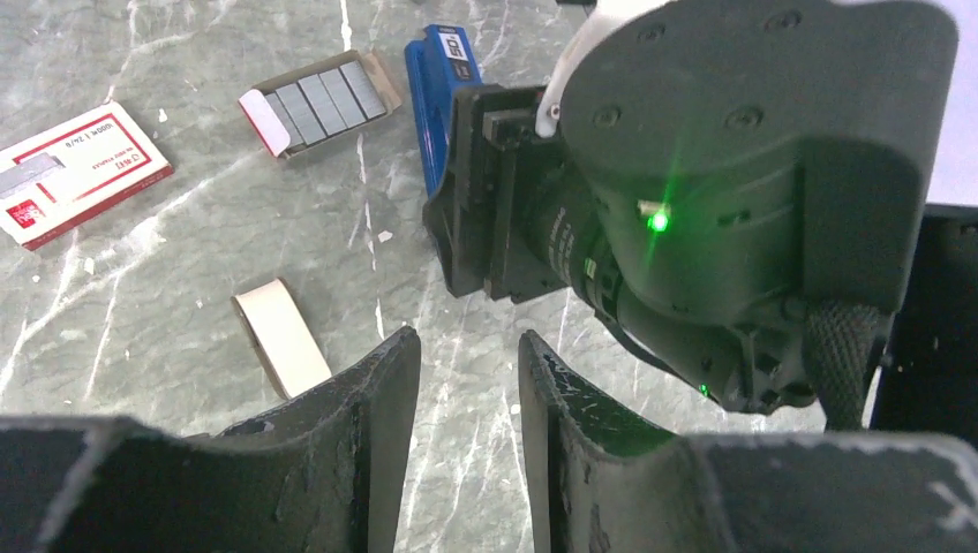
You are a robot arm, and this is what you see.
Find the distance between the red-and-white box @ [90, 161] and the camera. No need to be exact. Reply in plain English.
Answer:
Somewhere near 9 inches.
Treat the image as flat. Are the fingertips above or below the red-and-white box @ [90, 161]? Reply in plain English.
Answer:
The fingertips appear below the red-and-white box @ [90, 161] in the image.
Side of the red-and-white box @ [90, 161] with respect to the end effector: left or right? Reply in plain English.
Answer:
The red-and-white box @ [90, 161]? left.
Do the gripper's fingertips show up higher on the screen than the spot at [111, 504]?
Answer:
Yes.
